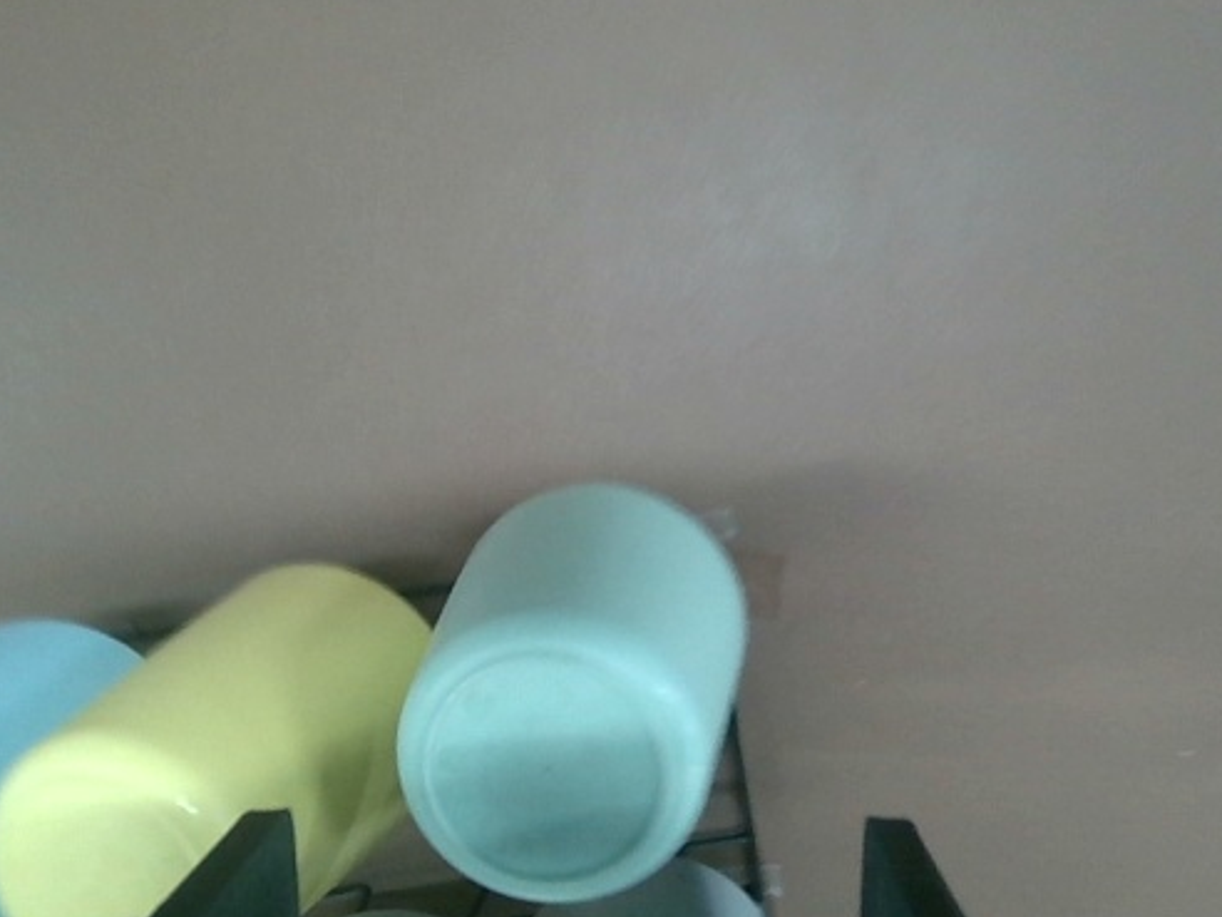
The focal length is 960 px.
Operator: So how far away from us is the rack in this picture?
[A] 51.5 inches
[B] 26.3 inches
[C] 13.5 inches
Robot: [C] 13.5 inches
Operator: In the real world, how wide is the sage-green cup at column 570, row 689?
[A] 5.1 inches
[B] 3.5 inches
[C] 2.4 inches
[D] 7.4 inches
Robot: [C] 2.4 inches
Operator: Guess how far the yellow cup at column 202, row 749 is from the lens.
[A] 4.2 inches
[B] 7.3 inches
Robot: [B] 7.3 inches
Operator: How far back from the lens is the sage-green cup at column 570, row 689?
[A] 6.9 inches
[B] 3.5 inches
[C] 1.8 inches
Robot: [A] 6.9 inches
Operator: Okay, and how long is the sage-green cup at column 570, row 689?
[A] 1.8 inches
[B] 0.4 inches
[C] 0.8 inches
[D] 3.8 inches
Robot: [D] 3.8 inches
